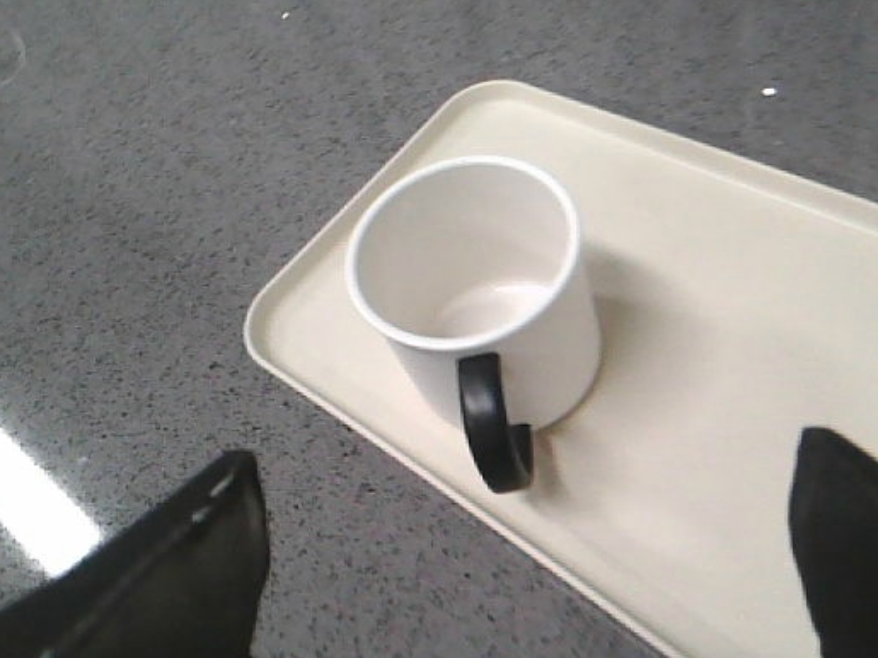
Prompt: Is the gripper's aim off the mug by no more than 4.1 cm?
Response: No.

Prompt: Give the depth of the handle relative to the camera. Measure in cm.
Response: 29.8 cm.

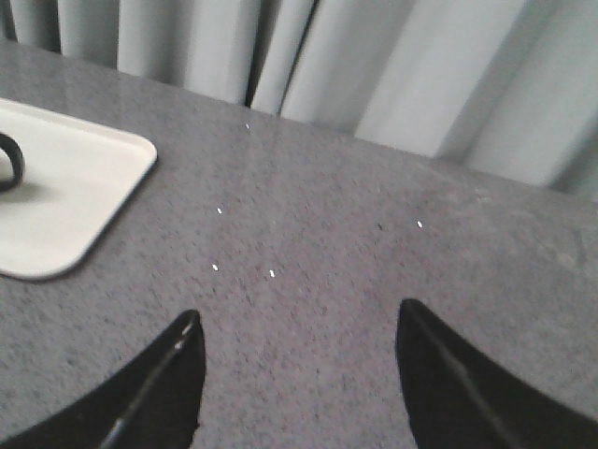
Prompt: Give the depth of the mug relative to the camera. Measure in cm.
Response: 39.5 cm.

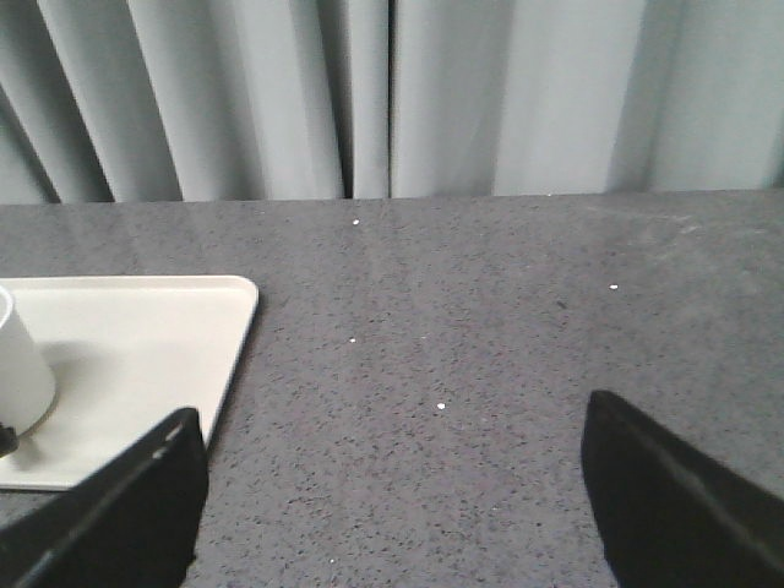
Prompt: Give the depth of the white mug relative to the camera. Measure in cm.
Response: 41.8 cm.

